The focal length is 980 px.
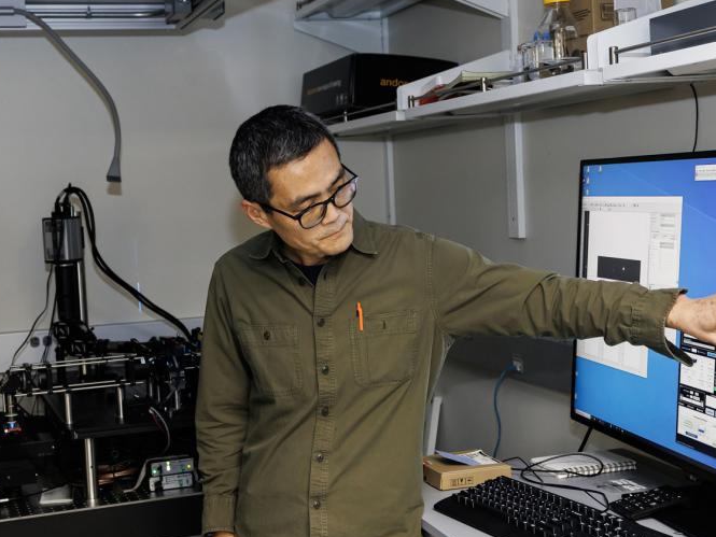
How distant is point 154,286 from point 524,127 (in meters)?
1.28

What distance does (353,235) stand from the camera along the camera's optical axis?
1.68 meters

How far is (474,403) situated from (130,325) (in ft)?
3.55

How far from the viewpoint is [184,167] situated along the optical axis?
10.2 ft

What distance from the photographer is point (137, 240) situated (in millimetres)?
3050

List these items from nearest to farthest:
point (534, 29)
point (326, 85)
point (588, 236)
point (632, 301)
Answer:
point (632, 301) < point (588, 236) < point (534, 29) < point (326, 85)

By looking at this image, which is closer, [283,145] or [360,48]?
[283,145]

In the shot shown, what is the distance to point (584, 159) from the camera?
2080 millimetres

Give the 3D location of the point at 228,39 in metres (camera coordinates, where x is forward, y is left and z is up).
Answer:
(3.14, 0.42, 0.74)

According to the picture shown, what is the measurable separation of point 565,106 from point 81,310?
153 centimetres

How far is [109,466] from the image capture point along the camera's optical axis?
2.44 metres

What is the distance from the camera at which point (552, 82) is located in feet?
5.92

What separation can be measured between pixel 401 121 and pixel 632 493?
3.64 ft

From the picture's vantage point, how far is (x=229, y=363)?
180cm

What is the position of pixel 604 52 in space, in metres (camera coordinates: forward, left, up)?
(1.70, -0.42, 0.37)

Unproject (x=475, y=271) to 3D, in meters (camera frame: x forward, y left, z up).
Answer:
(1.68, -0.20, -0.01)

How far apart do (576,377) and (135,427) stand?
961mm

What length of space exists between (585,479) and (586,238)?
0.47 metres

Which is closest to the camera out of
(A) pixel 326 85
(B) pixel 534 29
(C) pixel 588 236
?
(C) pixel 588 236

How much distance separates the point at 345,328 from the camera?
1668 millimetres

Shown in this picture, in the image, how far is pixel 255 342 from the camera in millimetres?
1719

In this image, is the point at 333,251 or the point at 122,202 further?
the point at 122,202
